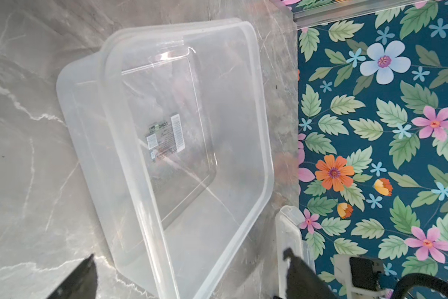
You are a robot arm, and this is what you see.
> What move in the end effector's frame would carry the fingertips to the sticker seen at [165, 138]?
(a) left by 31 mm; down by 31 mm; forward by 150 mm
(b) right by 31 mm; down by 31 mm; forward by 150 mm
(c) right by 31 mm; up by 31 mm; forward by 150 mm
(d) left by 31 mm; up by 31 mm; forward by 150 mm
(a)
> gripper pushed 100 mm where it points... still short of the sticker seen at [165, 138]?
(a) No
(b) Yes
(b)
